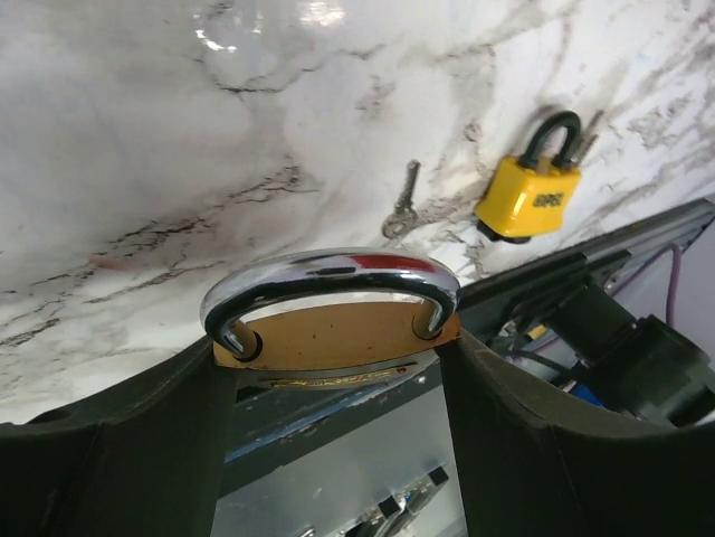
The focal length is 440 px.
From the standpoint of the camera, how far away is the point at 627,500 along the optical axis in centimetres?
4.8

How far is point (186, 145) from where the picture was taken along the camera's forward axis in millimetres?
129

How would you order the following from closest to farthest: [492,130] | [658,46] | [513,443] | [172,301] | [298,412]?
[513,443]
[172,301]
[492,130]
[658,46]
[298,412]

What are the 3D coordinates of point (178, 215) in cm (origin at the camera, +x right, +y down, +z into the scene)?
(-6.0, -1.9, 14.4)

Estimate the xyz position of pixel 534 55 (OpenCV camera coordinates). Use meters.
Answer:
(0.074, -0.093, 0.184)

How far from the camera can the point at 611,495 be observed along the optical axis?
0.051m

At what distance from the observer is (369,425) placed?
406mm

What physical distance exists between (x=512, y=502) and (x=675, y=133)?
362 millimetres

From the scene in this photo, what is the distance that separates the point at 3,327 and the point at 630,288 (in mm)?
710

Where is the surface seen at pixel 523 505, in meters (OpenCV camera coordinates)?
(0.026, 0.037, 0.070)

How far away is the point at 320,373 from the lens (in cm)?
11.1

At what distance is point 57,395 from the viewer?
17.1 centimetres

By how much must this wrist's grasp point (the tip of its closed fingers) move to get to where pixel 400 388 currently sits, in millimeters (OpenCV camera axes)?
(41, 80, 227)

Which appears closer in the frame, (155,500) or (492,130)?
(155,500)

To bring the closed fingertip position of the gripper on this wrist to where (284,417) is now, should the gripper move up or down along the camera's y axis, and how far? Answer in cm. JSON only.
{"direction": "down", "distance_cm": 8.0}

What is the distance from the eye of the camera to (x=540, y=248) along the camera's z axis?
33.9cm

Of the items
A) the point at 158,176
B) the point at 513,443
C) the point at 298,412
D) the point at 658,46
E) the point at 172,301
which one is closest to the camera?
the point at 513,443

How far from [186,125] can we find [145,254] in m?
0.048

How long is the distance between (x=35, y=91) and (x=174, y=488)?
0.095m

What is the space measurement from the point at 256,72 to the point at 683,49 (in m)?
0.258

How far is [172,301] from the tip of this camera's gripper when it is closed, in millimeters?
70

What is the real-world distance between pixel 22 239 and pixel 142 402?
7.7cm

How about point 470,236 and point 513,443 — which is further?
point 470,236

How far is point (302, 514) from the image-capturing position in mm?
498

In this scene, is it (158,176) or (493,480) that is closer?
(493,480)

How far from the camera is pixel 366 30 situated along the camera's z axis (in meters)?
0.135

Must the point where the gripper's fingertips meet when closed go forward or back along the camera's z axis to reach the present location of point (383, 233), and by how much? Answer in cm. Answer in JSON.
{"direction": "forward", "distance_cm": 6.4}
